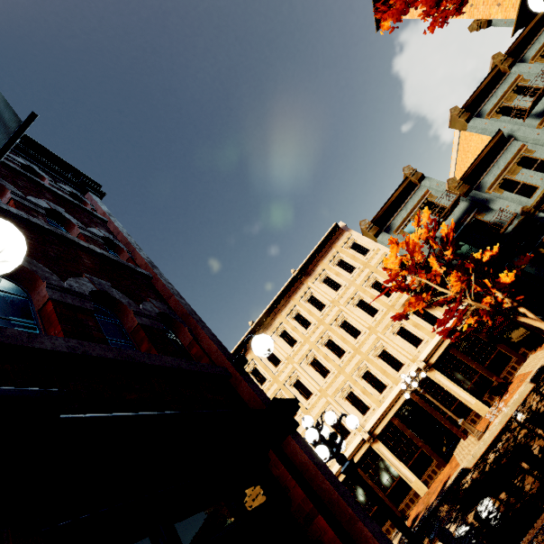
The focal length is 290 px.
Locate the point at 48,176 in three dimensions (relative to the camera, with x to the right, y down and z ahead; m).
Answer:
(-5.25, -2.25, 6.75)

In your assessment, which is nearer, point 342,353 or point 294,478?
point 294,478

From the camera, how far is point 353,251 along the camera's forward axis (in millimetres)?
20864

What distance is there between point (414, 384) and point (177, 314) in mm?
12528

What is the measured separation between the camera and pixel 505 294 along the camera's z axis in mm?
13490

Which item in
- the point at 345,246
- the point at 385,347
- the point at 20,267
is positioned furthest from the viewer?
the point at 345,246

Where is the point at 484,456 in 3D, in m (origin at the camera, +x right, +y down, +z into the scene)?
(7.81, 6.77, 10.63)

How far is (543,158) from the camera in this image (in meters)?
17.4

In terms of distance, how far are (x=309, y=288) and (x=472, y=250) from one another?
34.0 feet

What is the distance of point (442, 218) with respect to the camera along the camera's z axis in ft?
61.3

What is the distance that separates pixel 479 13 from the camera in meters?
13.3

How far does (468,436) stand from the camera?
1432 cm

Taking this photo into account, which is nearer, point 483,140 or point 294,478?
point 294,478

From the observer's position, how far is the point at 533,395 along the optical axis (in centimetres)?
1036

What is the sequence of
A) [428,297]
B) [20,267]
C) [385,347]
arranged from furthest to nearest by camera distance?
[385,347], [428,297], [20,267]

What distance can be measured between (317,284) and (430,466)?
12.0 meters

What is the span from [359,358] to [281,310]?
643 centimetres

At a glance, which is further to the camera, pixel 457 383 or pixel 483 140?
pixel 483 140

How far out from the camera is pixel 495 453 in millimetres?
9712

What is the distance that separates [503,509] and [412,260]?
1125 centimetres

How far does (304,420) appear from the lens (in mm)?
5702

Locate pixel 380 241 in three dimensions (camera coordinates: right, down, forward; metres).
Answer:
(7.45, -2.07, 19.72)

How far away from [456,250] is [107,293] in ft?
57.2
